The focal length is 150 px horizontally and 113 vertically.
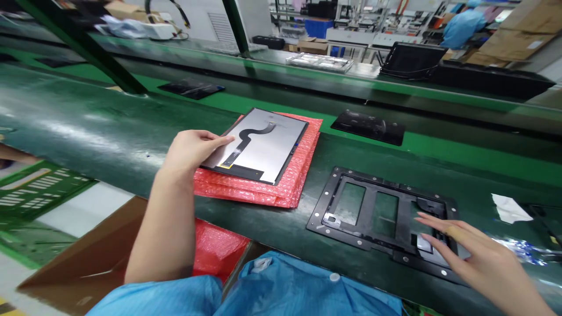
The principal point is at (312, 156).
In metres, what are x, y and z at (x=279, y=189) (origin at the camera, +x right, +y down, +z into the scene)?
(-0.058, 0.077, 0.259)

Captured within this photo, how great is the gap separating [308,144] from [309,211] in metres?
0.193

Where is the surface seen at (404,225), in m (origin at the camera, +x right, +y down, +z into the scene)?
(0.189, 0.186, 0.296)

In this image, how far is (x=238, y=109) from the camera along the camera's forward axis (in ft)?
1.719

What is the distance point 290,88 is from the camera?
673mm

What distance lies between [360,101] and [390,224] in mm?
610

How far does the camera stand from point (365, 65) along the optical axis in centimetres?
208.3

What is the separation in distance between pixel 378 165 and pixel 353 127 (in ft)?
0.632

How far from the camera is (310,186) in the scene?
351 mm

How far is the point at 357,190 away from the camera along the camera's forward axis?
1.137ft

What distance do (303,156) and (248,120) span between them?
169 mm

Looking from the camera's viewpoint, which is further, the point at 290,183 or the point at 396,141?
the point at 396,141

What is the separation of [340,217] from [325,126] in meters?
0.354

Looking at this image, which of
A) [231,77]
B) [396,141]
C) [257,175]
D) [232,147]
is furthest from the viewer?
[231,77]

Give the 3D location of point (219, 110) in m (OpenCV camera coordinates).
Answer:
(-0.326, -0.215, 0.515)

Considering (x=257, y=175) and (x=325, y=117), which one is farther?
(x=325, y=117)

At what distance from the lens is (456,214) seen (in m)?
0.310

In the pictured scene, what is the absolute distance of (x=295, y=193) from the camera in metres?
0.308

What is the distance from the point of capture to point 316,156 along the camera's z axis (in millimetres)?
403

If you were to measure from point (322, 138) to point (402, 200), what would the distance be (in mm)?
294

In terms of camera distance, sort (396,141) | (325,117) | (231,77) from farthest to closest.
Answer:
1. (231,77)
2. (325,117)
3. (396,141)

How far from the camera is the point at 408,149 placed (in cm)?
44.9

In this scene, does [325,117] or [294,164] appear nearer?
[294,164]
